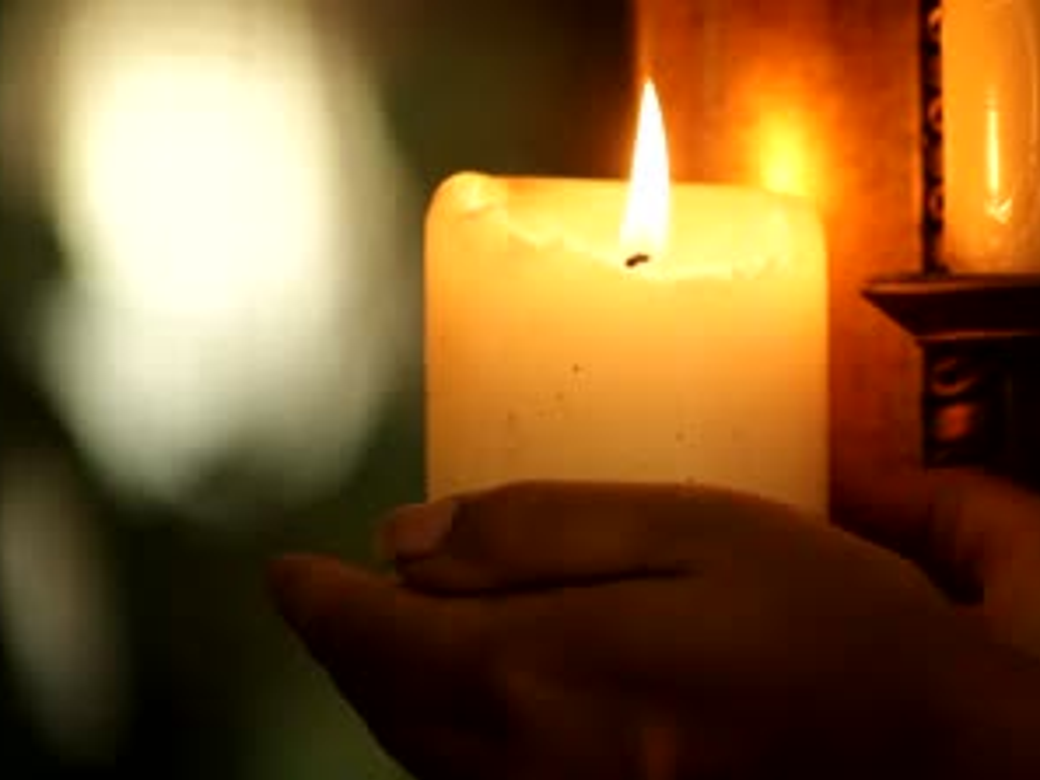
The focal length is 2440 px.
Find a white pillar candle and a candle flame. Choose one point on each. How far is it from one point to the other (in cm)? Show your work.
White pillar candle: pixel (625, 334), depth ≈ 42.5 cm
Candle flame: pixel (649, 183), depth ≈ 43.4 cm
Offset in the image plane ≈ 2.8 cm
Depth offset = 43.4 - 42.5 = 0.9 cm
Total distance = √(offset in the image plane² + depth offset²) = √(2.8² + 0.9²) = 2.9 cm
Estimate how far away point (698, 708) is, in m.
0.38
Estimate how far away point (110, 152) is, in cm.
51.9
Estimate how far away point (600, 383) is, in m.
0.43
